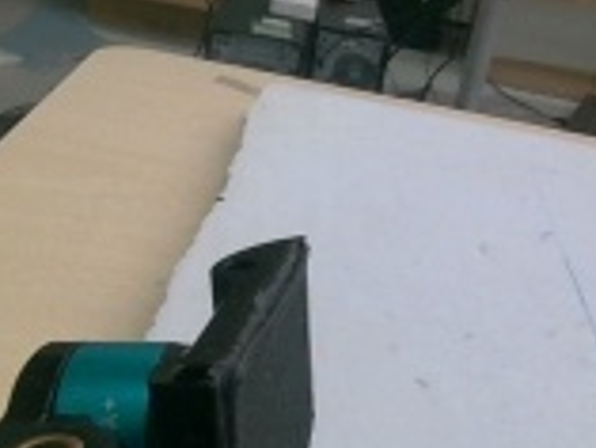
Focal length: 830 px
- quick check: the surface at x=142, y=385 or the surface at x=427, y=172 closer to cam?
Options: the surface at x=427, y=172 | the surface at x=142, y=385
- the surface at x=142, y=385
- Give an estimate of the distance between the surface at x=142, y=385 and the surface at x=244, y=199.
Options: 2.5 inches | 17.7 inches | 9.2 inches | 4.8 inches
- 9.2 inches
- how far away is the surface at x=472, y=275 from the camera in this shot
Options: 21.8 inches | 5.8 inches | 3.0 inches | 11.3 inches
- 11.3 inches
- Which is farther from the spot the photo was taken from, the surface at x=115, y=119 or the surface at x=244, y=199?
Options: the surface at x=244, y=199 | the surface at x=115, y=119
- the surface at x=115, y=119
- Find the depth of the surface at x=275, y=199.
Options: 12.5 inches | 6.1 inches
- 12.5 inches
